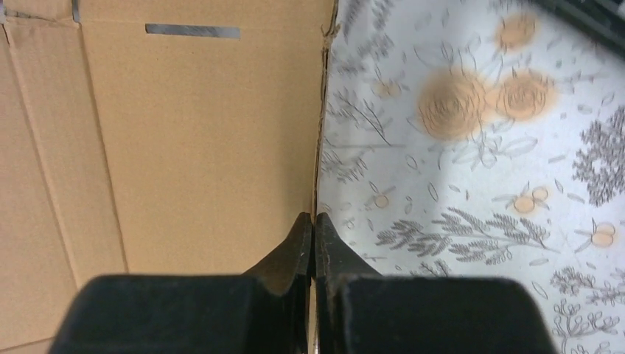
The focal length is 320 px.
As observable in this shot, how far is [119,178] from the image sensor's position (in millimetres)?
167

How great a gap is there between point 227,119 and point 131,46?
2.08 inches

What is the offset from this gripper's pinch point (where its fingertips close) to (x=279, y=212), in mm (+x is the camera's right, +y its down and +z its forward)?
(-17, -3, 10)

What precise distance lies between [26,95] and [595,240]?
0.323 meters

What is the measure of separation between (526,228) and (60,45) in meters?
0.274

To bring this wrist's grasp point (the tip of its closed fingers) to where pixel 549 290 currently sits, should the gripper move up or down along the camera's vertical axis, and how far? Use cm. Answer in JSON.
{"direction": "down", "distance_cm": 5.2}

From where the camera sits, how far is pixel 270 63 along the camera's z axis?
0.446 feet

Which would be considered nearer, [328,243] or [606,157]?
[328,243]

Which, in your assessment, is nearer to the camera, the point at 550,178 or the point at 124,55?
the point at 124,55

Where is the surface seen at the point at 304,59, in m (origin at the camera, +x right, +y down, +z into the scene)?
(-0.005, -0.051, 0.134)

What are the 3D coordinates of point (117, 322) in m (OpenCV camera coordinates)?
(-0.019, 0.014, 0.031)

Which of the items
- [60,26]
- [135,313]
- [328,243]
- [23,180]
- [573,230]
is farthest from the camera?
[573,230]

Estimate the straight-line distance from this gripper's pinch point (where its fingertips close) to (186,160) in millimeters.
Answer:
70

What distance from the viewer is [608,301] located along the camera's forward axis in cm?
19.5

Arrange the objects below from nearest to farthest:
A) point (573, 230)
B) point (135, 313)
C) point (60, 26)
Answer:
point (135, 313), point (60, 26), point (573, 230)

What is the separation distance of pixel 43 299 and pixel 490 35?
33.1 centimetres

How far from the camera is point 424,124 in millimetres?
211

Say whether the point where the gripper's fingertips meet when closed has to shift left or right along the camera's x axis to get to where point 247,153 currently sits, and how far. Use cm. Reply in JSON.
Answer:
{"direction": "left", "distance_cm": 3.1}

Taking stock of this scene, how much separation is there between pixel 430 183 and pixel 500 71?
0.265 feet

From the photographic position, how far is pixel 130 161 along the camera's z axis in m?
0.163

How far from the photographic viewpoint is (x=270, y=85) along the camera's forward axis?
139 millimetres

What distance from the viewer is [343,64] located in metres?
0.219

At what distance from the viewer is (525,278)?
20.5cm

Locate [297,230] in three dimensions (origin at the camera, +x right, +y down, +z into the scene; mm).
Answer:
(-7, 18, 116)

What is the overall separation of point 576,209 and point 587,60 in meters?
0.088

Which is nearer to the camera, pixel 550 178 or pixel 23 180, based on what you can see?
pixel 23 180

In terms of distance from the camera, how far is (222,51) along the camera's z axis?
137mm
